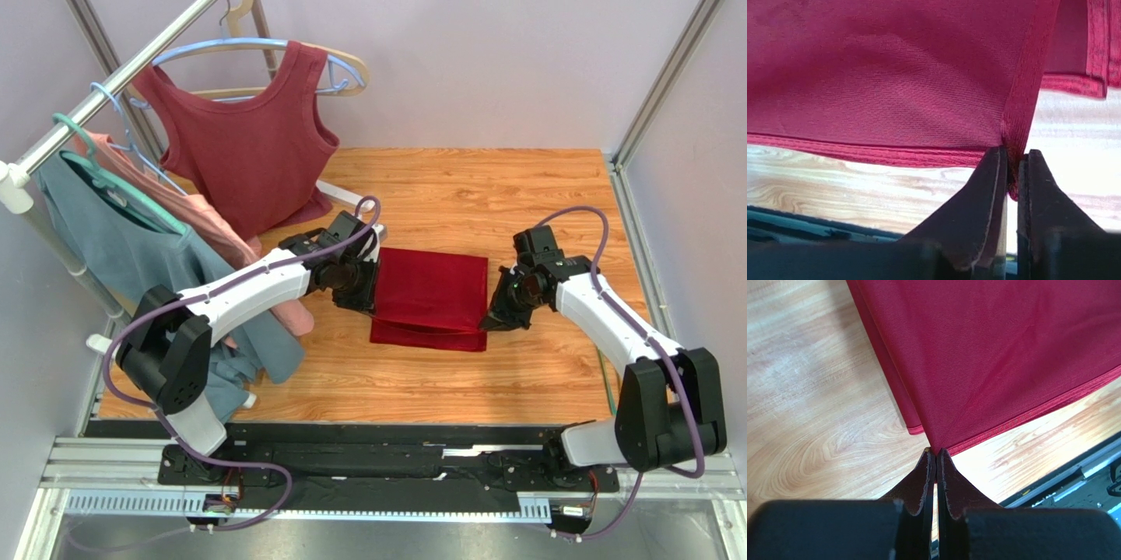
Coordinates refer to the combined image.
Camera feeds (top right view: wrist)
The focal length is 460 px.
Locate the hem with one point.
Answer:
(903, 155)

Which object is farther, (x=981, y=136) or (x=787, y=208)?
(x=787, y=208)

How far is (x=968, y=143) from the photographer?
165 mm

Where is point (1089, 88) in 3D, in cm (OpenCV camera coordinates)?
(7.0, -2.3, 19.8)

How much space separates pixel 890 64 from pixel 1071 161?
11.2 cm

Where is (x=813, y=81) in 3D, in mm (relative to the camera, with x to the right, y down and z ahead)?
(-50, -26, 205)

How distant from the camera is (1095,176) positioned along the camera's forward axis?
0.235m

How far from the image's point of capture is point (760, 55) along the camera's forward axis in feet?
0.716

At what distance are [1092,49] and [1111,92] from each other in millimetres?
25

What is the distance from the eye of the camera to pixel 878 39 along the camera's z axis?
18.9cm

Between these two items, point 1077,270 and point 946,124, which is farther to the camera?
point 946,124

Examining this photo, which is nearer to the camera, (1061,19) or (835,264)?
(835,264)

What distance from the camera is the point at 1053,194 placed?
0.100 meters

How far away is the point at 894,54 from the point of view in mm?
184

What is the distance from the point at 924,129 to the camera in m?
0.177

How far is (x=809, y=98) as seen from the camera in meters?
0.206

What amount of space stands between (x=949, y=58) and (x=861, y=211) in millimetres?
251

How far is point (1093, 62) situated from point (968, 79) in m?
0.059
